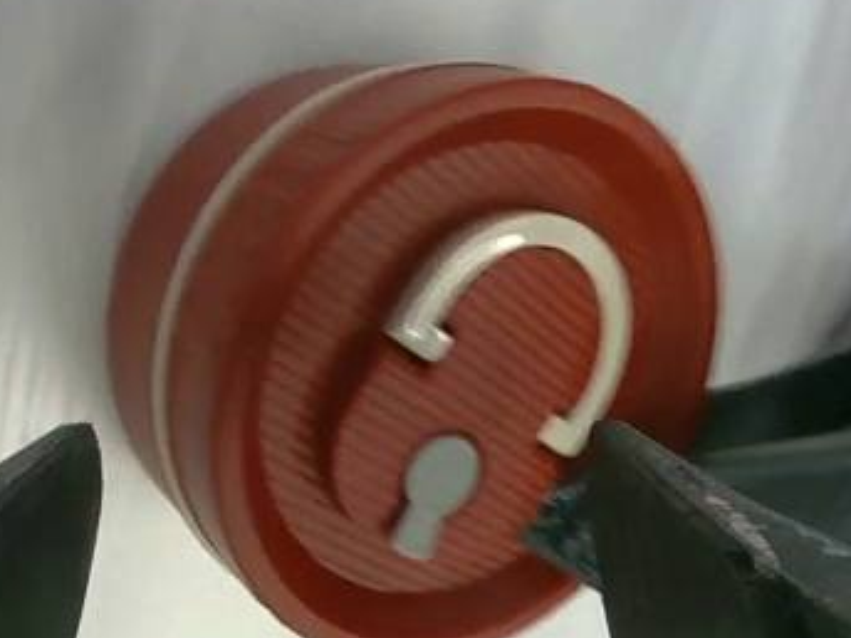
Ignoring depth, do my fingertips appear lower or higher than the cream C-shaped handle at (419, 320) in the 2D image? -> In the 2D image, the fingertips appear lower than the cream C-shaped handle at (419, 320).
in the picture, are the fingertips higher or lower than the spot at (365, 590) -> The fingertips are higher in the picture.
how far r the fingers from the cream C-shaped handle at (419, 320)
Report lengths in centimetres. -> That's about 3.0 cm.
